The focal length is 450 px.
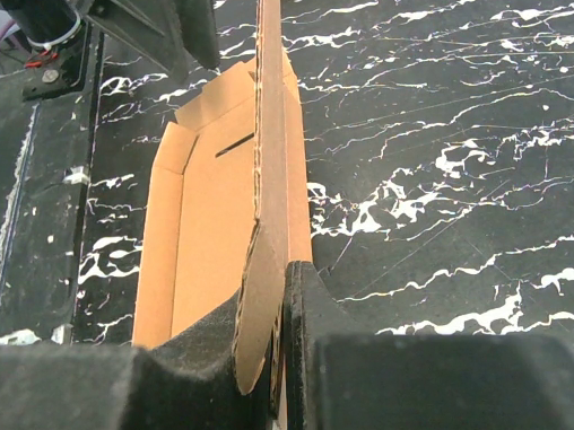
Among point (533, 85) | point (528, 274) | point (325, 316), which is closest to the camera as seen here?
point (325, 316)

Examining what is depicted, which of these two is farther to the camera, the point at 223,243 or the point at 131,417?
the point at 223,243

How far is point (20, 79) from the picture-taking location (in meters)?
0.530

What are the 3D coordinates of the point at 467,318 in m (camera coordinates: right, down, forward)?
(0.121, 0.070, 0.292)

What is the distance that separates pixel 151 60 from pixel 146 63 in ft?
0.573

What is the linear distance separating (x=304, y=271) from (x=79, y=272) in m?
0.305

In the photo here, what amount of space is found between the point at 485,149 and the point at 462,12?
17.5cm

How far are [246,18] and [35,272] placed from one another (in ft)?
1.118

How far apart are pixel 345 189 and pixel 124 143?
0.740ft

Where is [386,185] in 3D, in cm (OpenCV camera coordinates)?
(8.1, -2.4, 35.7)

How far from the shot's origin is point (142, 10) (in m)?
0.321

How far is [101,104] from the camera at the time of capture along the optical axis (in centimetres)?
47.9

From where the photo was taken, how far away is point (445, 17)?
44.3cm

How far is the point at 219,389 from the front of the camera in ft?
0.198

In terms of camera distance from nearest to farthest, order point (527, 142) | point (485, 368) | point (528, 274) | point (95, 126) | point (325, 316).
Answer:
point (485, 368) < point (325, 316) < point (528, 274) < point (527, 142) < point (95, 126)

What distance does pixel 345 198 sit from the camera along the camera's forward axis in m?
0.359

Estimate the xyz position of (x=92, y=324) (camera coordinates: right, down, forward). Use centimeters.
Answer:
(-15.1, 8.5, 34.8)

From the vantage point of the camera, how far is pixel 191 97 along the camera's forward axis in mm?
456

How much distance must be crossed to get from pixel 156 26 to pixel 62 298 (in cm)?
22.7

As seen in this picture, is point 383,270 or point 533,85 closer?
point 383,270

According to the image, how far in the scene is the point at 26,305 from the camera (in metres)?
0.371

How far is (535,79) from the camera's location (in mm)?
381
